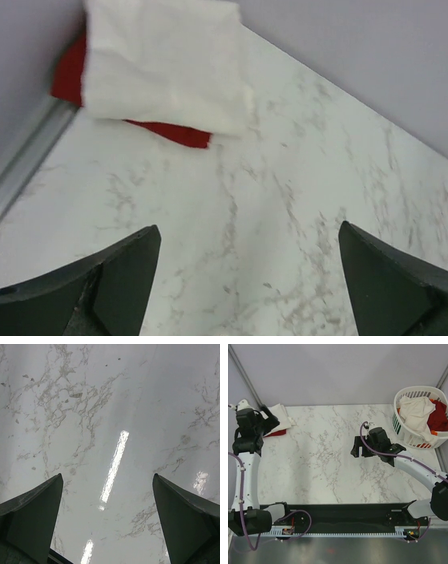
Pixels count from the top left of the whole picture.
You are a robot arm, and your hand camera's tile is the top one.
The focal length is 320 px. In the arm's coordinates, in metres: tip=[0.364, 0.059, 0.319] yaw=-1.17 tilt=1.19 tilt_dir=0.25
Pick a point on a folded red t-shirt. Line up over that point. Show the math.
Folded red t-shirt: pixel (172, 133)
Where the gripper would land: (171, 267)
Error right in the image: about -0.014 m
Error up in the image: about 0.184 m
Image right, in the arm's axes = (cos(yaw), sin(yaw)) = (cos(-1.17), sin(-1.17)) = (0.390, -0.921)
Image up, in the arm's axes = (-sin(yaw), cos(yaw)) = (0.921, 0.390)
Move = error right * image right + error up * image up = -0.014 * (0.390, -0.921) + 0.184 * (0.921, 0.390) = (0.164, 0.085) m
Target = tip + move = (0.364, 0.059) + (0.164, 0.085) = (0.528, 0.144) m
Distance to move = sqrt(0.164^2 + 0.085^2) = 0.185 m
Lined up before moving (within 0.02 m)? 0.185 >= 0.02, so no
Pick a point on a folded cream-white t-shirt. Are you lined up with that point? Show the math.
Folded cream-white t-shirt: pixel (159, 65)
Where the gripper would land: (171, 267)
Error right in the image: about -0.043 m
Error up in the image: about 0.258 m
Image right, in the arm's axes = (cos(yaw), sin(yaw)) = (cos(-1.17), sin(-1.17)) = (0.390, -0.921)
Image up, in the arm's axes = (-sin(yaw), cos(yaw)) = (0.921, 0.390)
Move = error right * image right + error up * image up = -0.043 * (0.390, -0.921) + 0.258 * (0.921, 0.390) = (0.221, 0.140) m
Target = tip + move = (0.364, 0.059) + (0.221, 0.140) = (0.585, 0.199) m
Distance to move = sqrt(0.221^2 + 0.140^2) = 0.262 m
Lined up (within 0.02 m)? 0.262 >= 0.02, so no
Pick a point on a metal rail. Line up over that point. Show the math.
Metal rail: pixel (26, 156)
Where the gripper would land: (171, 267)
Error right in the image: about -0.194 m
Error up in the image: about 0.136 m
Image right, in the arm's axes = (cos(yaw), sin(yaw)) = (cos(-1.17), sin(-1.17)) = (0.390, -0.921)
Image up, in the arm's axes = (-sin(yaw), cos(yaw)) = (0.921, 0.390)
Move = error right * image right + error up * image up = -0.194 * (0.390, -0.921) + 0.136 * (0.921, 0.390) = (0.050, 0.232) m
Target = tip + move = (0.364, 0.059) + (0.050, 0.232) = (0.414, 0.291) m
Distance to move = sqrt(0.050^2 + 0.232^2) = 0.237 m
Lined up before moving (within 0.02 m)? 0.237 >= 0.02, so no
